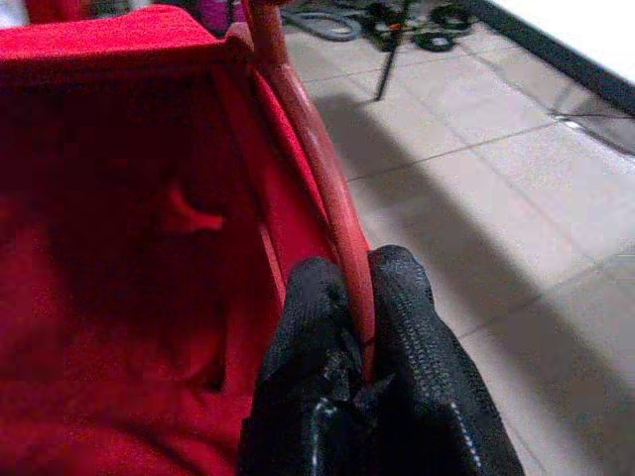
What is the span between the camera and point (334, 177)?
7.0 cm

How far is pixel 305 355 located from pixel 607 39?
365 millimetres

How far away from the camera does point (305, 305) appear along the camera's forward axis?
70 mm

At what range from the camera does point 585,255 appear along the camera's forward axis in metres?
1.058

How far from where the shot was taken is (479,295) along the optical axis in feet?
3.128

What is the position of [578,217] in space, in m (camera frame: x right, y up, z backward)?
(0.741, 0.045, -1.133)

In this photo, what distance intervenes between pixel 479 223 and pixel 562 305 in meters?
0.280

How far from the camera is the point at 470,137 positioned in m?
1.305

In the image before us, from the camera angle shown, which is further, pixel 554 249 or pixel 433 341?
pixel 554 249

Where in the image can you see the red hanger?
(309, 150)

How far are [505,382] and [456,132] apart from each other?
803 millimetres

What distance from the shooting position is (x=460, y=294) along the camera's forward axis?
0.949 m

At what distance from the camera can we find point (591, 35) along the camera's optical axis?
0.303 metres

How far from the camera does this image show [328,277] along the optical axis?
7.7cm

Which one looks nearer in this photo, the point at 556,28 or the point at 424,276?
the point at 424,276

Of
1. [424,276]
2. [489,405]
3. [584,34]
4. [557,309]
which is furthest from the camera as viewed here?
[557,309]

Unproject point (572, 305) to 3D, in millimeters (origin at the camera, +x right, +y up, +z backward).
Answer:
(615, -176, -963)

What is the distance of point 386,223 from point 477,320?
0.323m
